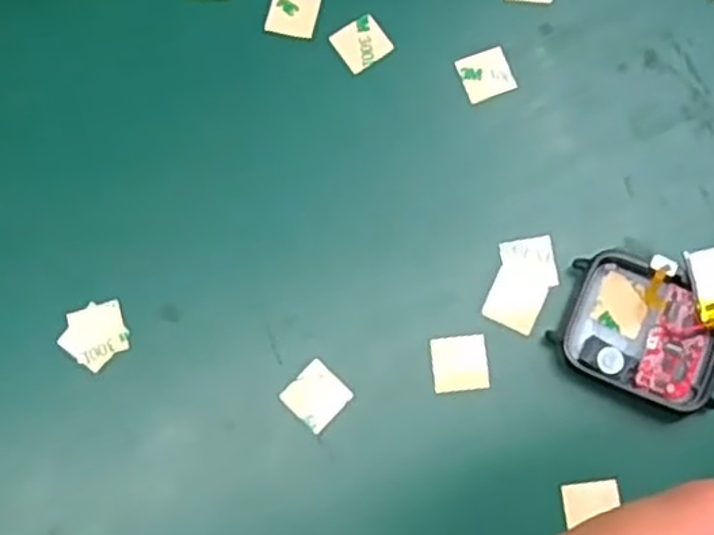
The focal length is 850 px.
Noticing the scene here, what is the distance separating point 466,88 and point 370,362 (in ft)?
0.29

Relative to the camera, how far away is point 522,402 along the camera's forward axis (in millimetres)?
241

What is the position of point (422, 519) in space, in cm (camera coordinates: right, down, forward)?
(1.8, 6.9, 23.5)

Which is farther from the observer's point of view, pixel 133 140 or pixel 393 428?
pixel 133 140

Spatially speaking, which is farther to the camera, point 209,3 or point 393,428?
point 209,3

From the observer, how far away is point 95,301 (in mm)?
255

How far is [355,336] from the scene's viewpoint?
0.815ft

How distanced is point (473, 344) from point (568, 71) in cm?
9.0

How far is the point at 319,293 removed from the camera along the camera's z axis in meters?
0.25

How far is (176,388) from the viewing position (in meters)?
0.25

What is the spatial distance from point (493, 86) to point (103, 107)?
0.12m

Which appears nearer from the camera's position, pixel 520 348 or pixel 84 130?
pixel 520 348

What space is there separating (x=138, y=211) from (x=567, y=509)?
15.2 centimetres

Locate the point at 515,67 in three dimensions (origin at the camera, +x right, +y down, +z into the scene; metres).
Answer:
(0.050, -0.063, 0.261)

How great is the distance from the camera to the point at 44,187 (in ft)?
0.87

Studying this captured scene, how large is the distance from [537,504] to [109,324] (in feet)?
0.44

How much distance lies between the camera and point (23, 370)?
25.3 centimetres

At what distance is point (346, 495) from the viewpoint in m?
0.24

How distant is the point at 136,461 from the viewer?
24.8 cm

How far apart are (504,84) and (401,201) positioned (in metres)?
0.05

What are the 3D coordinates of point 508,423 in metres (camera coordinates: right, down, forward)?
(0.043, 0.044, 0.240)
